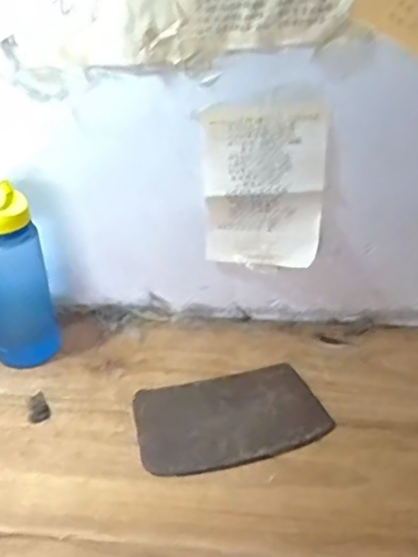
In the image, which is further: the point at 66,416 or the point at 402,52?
the point at 66,416

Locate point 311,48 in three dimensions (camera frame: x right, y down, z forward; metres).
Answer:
(0.101, -0.228, 0.664)

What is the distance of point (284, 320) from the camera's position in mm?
874

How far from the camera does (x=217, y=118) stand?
0.715 metres

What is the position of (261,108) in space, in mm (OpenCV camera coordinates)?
(55, -181, 705)

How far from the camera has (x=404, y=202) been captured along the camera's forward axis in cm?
76.4

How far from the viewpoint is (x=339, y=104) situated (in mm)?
717

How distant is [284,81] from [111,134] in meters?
0.199

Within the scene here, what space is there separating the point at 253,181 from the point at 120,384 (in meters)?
0.282

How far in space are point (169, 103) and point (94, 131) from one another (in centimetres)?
9.7

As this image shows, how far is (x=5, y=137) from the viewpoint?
0.754 m

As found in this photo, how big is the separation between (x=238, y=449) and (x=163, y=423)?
3.53 inches

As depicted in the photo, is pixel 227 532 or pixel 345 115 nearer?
pixel 227 532

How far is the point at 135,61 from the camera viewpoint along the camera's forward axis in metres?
0.676

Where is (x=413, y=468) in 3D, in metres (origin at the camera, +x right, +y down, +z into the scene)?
(0.209, 0.195, 0.671)

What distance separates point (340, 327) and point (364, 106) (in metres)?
0.298

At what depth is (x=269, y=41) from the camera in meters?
0.657

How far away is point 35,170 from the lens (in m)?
0.782

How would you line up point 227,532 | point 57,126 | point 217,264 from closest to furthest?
point 227,532
point 57,126
point 217,264

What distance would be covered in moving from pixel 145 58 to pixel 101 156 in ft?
0.429

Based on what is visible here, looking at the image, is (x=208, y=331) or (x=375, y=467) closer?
(x=375, y=467)

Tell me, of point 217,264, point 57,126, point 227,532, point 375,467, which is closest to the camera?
point 227,532

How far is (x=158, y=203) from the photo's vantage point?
0.785 m
